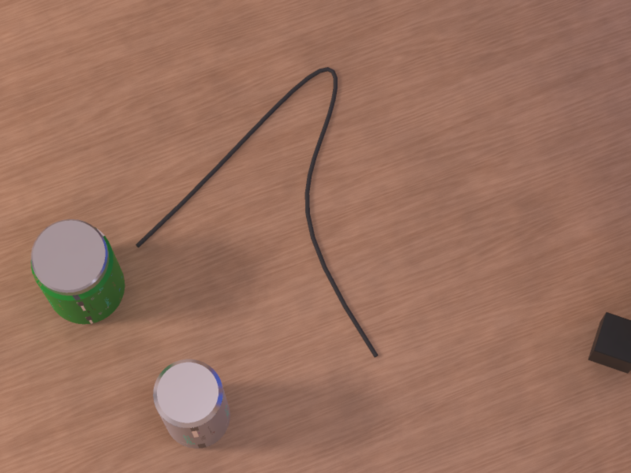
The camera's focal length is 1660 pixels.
Would you say the jar near 77,271 sits under 200 cm away from the camera? (Y/N)
=> Y
Tell me the distance from the viewpoint to the can near 192,403. In centimetres, please. Leave out the unit.
=> 156
the depth at the spot at pixel 308,188 (centimetres)? Leave out the unit.
=> 174
At what distance from the camera does the spot at pixel 573,310 appear (centimetres)? Leave out the unit.
=> 171
Looking at this photo, what's the depth of the spot at pixel 56,91 (centimetres)? Leave out the unit.
=> 178
Tell me the distance from the viewpoint to the spot at pixel 94,82. In centimetres, please. Leave out the unit.
=> 179
I'd like the distance from the camera to the spot at pixel 74,272. In centimetres, please. Leave out the unit.
=> 160
